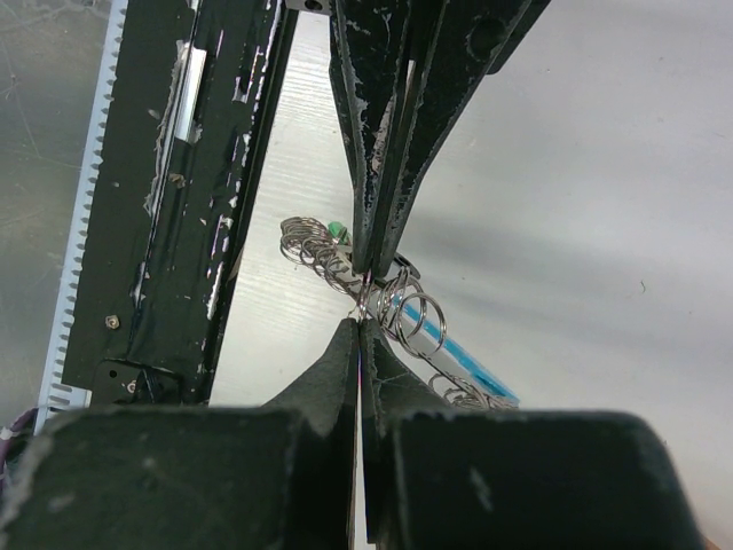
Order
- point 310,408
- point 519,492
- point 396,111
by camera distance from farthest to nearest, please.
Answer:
point 396,111
point 310,408
point 519,492

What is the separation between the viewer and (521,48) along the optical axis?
0.33 m

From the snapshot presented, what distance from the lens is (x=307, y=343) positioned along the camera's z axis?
356mm

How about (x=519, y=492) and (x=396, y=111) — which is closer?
(x=519, y=492)

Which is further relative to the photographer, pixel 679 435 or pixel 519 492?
pixel 679 435

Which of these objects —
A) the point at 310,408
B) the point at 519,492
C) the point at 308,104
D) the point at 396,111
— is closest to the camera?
the point at 519,492

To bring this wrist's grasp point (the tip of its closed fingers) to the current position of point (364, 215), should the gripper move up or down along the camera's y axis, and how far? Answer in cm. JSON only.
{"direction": "up", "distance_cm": 3.5}

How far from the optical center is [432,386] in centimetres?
35.1

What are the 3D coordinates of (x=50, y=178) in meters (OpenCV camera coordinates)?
(-0.250, -0.078, 0.351)

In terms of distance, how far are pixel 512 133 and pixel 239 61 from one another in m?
0.21

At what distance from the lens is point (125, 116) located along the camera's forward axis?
34.3 cm

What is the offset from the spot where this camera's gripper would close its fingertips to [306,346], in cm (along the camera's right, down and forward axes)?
(-4.6, 3.9, 20.7)

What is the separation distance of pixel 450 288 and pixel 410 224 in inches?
2.30

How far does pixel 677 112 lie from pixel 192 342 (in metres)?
0.41

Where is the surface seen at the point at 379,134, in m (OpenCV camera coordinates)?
(0.004, -0.037, 0.117)

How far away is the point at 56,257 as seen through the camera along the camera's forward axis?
357 mm

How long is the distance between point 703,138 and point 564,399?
22.1 centimetres

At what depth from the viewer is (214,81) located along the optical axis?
1.113 feet

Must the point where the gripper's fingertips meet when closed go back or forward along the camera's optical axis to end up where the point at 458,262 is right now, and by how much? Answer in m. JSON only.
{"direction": "forward", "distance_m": 0.194}

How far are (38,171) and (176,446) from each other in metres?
0.41

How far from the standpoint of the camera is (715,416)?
34.4 centimetres

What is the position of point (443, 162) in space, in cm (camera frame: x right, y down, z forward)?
(5.9, -8.6, 33.8)

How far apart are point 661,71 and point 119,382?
479 mm

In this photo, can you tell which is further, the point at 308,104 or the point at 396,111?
the point at 308,104

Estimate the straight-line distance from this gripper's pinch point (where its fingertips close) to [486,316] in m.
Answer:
0.22

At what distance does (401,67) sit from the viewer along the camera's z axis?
10.7 centimetres

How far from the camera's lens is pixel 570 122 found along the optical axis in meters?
0.33
